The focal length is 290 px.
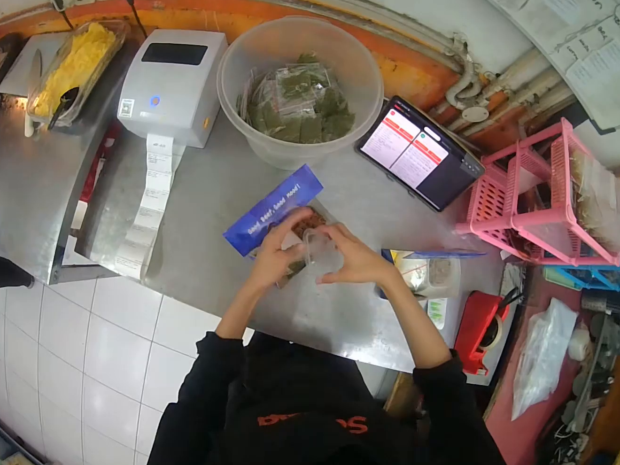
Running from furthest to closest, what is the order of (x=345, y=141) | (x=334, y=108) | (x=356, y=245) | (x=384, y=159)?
1. (x=384, y=159)
2. (x=334, y=108)
3. (x=356, y=245)
4. (x=345, y=141)

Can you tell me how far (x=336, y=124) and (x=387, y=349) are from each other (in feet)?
1.614

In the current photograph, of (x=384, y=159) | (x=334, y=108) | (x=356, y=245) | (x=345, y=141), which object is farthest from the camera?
(x=384, y=159)

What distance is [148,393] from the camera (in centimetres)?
122.3

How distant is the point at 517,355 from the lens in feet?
1.987

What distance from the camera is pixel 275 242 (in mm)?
422

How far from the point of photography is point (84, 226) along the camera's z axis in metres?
0.530

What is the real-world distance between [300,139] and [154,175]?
320 mm

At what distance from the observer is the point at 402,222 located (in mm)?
633

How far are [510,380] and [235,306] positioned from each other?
781 mm

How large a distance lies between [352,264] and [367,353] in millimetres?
270

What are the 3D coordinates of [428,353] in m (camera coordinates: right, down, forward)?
(0.177, 0.175, 0.372)

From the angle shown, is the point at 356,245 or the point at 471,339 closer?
the point at 356,245

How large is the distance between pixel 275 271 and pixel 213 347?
143 mm

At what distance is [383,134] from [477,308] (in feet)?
1.608

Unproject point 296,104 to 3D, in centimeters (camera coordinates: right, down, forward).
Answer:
(-2.4, -24.9, 52.3)

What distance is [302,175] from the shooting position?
0.456 metres

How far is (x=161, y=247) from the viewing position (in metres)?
0.555

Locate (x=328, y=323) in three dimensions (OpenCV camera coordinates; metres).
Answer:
(0.041, 0.192, 0.590)

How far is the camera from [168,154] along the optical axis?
517 mm

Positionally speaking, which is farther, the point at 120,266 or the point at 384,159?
the point at 384,159

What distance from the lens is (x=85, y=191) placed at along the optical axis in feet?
2.235

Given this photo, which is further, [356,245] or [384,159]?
[384,159]
